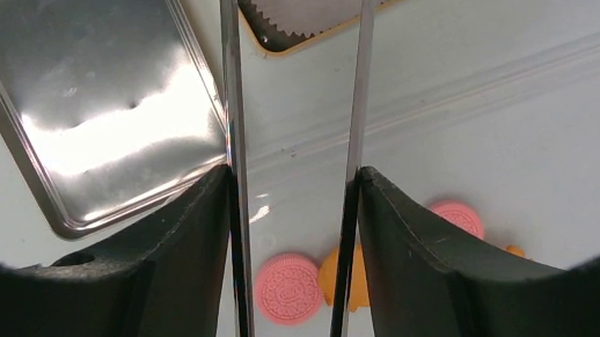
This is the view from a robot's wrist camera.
<question>which direction does the tin at column 269, row 46 need to be dragged to reach the flat rectangular metal lid at column 72, row 42, right or left? Return JSON.</question>
<answer>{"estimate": "left"}</answer>
<question>To bring the flat rectangular metal lid at column 72, row 42 to the pink cookie at column 288, row 287, should the robot move it toward the left or the right side of the image? Return JSON.</question>
<answer>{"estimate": "right"}</answer>
<question>in the photo, does the tin at column 269, row 46 have to go down or up to get to the pink cookie at column 288, row 287? Return JSON.</question>
<answer>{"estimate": "down"}</answer>
<question>with the flat rectangular metal lid at column 72, row 42 as reference, is the pink cookie at column 288, row 287 up or down in the image
Return JSON.</question>
<answer>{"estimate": "down"}</answer>
